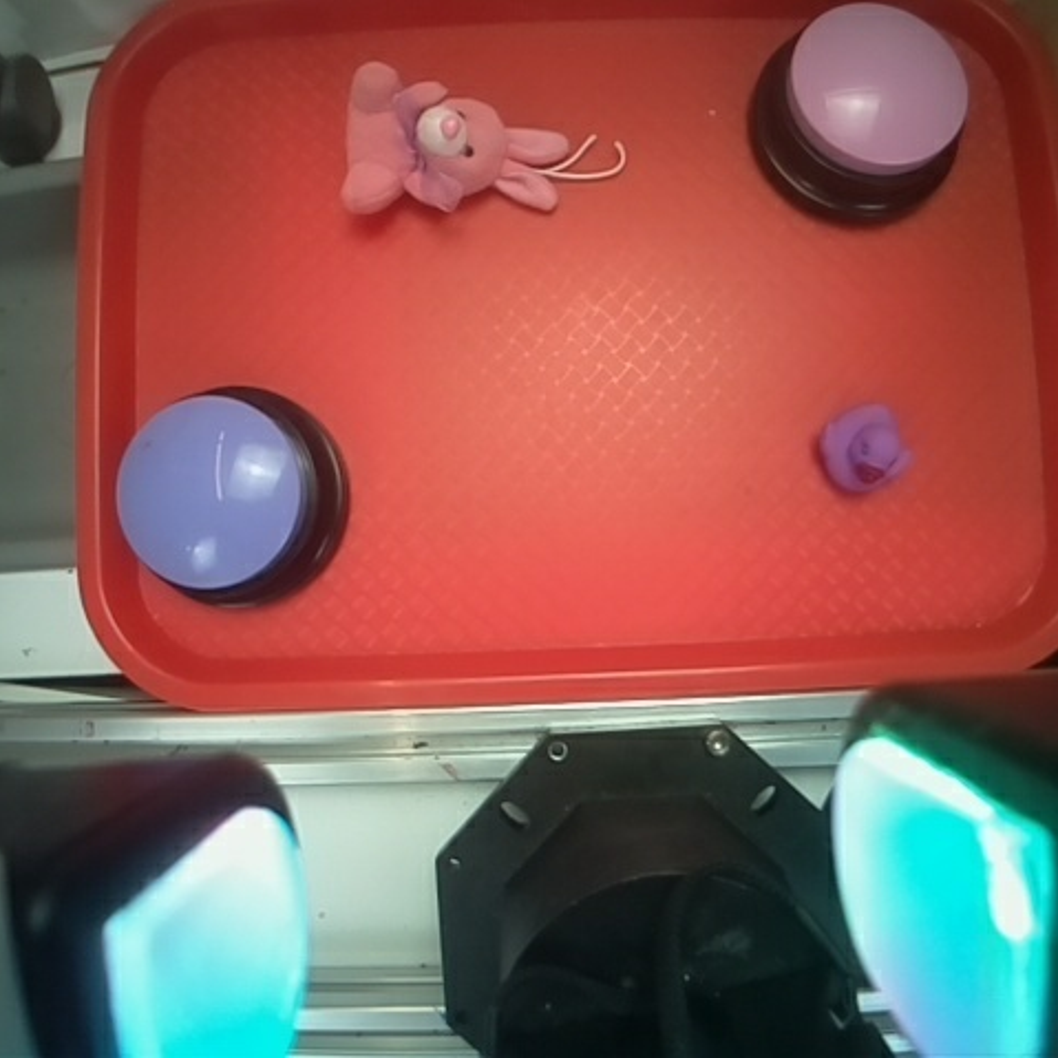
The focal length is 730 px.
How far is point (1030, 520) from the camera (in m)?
0.319
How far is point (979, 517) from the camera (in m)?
0.319
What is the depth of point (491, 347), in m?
0.320
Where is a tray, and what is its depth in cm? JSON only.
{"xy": [570, 332], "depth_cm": 32.1}
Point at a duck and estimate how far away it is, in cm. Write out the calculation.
Location: (864, 449)
Endpoints: (822, 465), (900, 435)
Size in the image = sqrt((900 - 822)^2 + (465 - 435)^2) = 84 px
True size: about 3.4 cm
Depth = focal length * true size / size in the image = 730 * 3.4 / 84 = 29.5 cm
